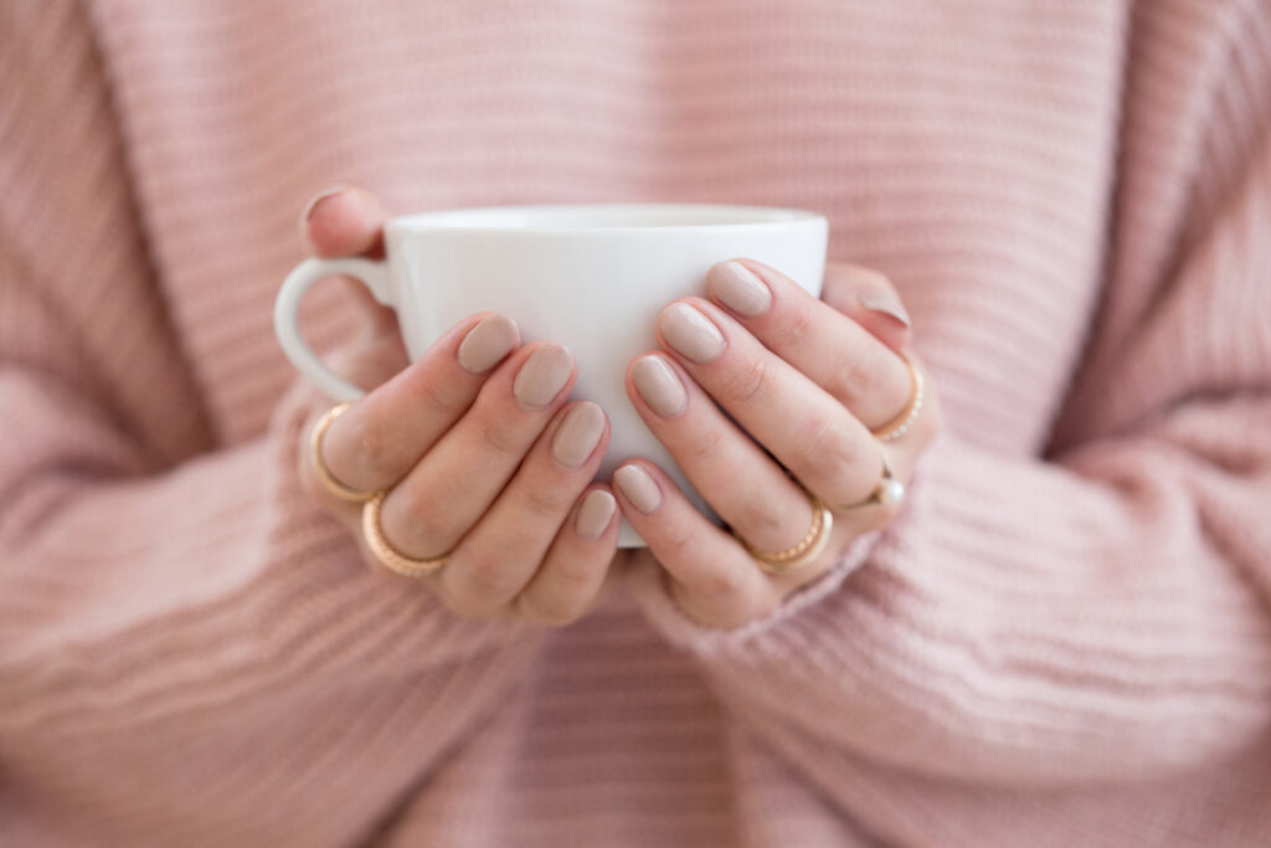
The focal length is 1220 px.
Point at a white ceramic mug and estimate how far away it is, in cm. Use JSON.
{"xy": [564, 287], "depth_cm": 25.5}
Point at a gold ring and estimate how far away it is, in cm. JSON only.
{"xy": [322, 466], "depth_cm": 30.0}
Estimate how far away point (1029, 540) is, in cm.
37.8
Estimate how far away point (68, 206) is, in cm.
42.7
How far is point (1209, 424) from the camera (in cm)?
40.5
